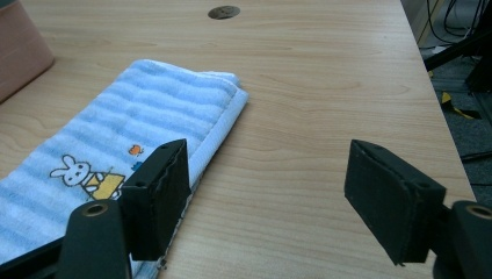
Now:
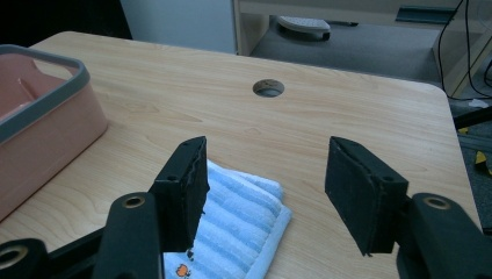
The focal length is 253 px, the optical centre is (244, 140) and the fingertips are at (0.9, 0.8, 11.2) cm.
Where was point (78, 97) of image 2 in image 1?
[7, 13]
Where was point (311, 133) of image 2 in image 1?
[269, 39]
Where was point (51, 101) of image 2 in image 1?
out of view
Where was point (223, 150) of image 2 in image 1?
[179, 63]
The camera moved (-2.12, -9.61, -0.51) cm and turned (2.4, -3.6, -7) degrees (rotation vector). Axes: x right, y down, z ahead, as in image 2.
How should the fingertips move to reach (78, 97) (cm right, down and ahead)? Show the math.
Match in image 1: (7, 13)
Lens distortion: small
With the camera's turn undone = (7, 13) rotated by (-2.4, 3.6, 7) degrees = (55, 7)
Shift in y = 7 − 97 = -90 px
Pixels from centre = 7 − 140 = -133 px
Depth = (focal length × move down − pixels from centre × move ahead) / shift = (253 × (-9.61) − (-133) × (-0.51)) / (-90) = (-2431.33 − 67.83) / (-90) = -2499.16 / (-90) = 27.8 cm
Right of the camera ≈ -18.5 cm
Down from the camera ≈ -4.8 cm
From the fingertips = (right, down, depth) − fingertips = (-18.5, -4.8, 27.8) − (0.9, 0.8, 11.2) = (-19.4, -5.6, 16.6) cm
Between the fingers? no
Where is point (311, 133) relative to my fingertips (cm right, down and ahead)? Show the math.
Match in image 1: (269, 39)
Lens distortion: small
With the camera's turn undone = (269, 39) rotated by (-2.4, 3.6, 7) degrees = (296, 55)
Shift in y = 55 − 133 = -78 px
Pixels from centre = 55 − 140 = -85 px
Depth = (focal length × move down − pixels from centre × move ahead) / shift = (253 × (-9.61) − (-85) × (-0.51)) / (-78) = (-2431.33 − 43.35) / (-78) = -2474.68 / (-78) = 31.7 cm
Right of the camera = (x − centre x) × depth / focal length = (311 − 244) × 31.7 / 253 = 8.4 cm
Down from the camera = (y − centre y) × depth / focal length = (133 − 140) × 31.7 / 253 = -0.9 cm
From the fingertips = (right, down, depth) − fingertips = (8.4, -0.9, 31.7) − (0.9, 0.8, 11.2) = (7.5, -1.7, 20.5) cm
Between the fingers? no
